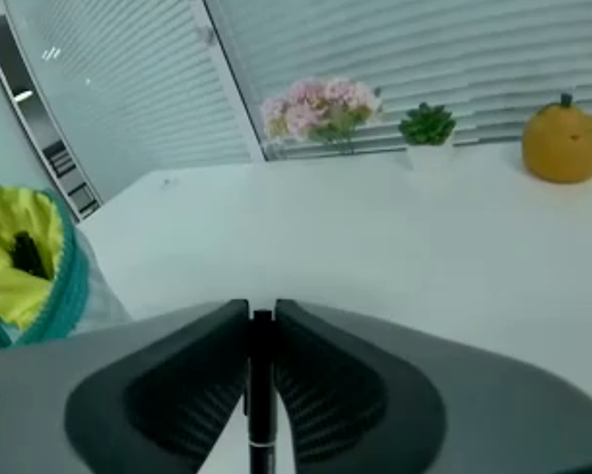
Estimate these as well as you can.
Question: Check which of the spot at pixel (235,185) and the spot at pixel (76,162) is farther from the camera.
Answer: The spot at pixel (76,162).

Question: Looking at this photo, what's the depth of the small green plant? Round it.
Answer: 33 cm.

